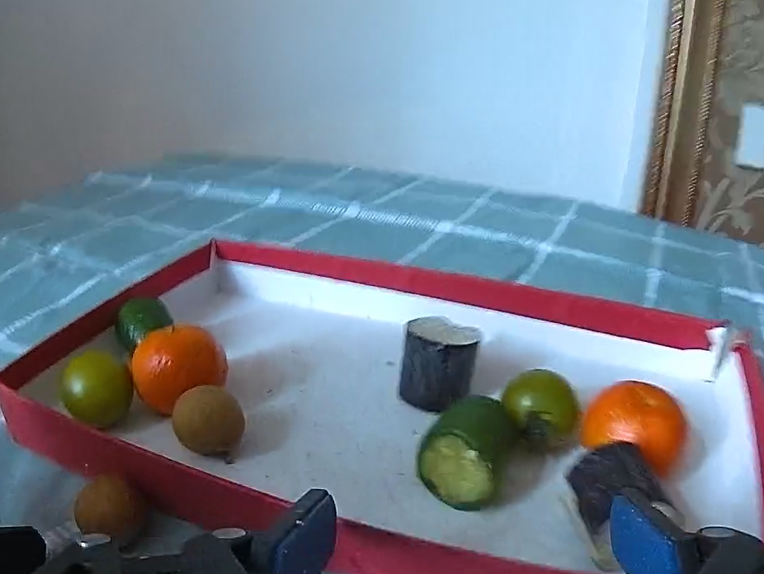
Q: What's the straight distance from the cut cucumber @ (464, 453) over to the green tomato @ (542, 405)?
A: 4.5 cm
Q: How wide is the cut cucumber @ (464, 453), for grasping purposes?
A: 3.1 cm
Q: Guess how far the green tomato @ (542, 405) is from the lens.
A: 24.9 cm
